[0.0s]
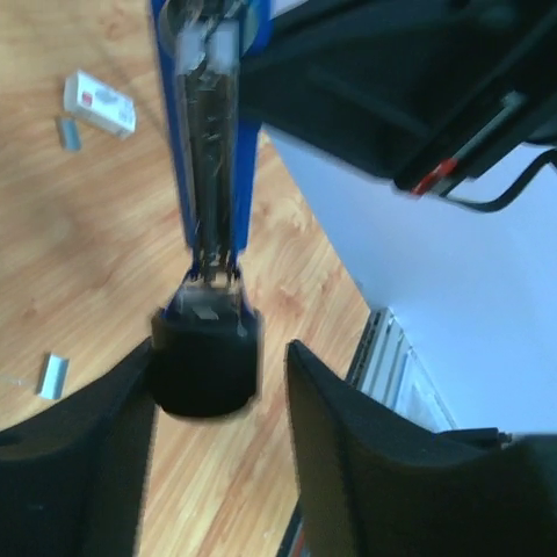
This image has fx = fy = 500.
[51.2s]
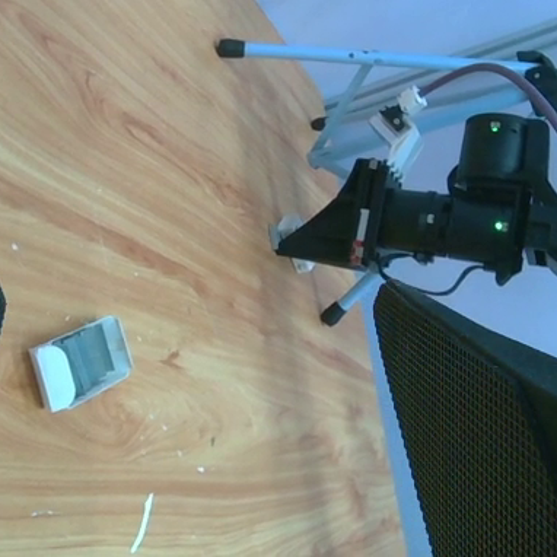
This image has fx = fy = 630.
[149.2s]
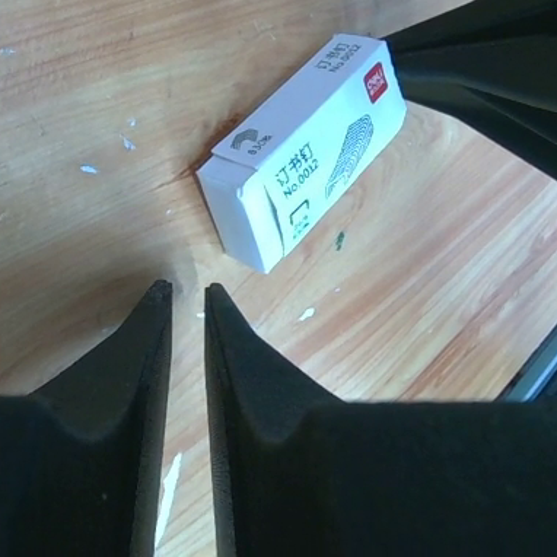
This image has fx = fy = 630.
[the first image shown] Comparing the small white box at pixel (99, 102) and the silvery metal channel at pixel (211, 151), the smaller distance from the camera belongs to the silvery metal channel.
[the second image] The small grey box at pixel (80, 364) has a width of 3.3 cm.
